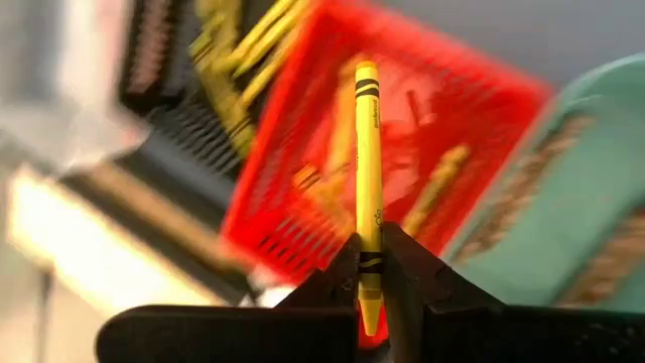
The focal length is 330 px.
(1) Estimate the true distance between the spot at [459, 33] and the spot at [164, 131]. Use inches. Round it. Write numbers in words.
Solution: seven inches
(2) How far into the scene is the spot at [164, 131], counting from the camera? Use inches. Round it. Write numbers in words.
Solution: eight inches
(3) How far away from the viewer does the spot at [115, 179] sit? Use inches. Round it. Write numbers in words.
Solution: twelve inches
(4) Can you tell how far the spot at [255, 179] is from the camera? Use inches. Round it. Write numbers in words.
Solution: seven inches
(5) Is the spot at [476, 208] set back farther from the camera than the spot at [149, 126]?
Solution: no
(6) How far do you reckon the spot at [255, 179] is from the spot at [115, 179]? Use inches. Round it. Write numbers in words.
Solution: seven inches
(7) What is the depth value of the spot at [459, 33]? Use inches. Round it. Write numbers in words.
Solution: seven inches
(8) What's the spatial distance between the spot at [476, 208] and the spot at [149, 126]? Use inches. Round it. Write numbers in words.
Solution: eight inches
